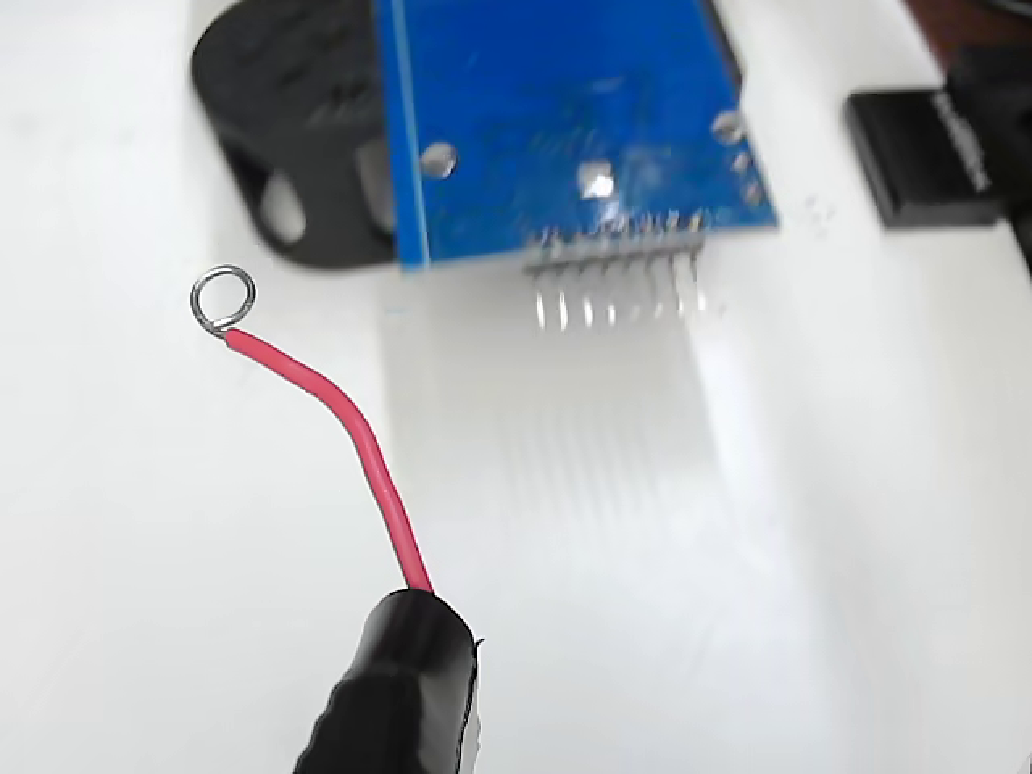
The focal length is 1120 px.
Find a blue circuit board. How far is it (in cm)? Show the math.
Location: (574, 108)
Edge pixels: (391, 134), (738, 102)
Apparent size = √((738 - 391)² + (134 - 102)²) = 348 px
True size ≈ 8.6 cm
Distance = focal length × true size / apparent size = 1120 × 8.6 / 348 = 27.7 cm
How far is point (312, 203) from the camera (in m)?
0.310
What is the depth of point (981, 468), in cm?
30.5
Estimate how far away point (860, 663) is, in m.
0.281
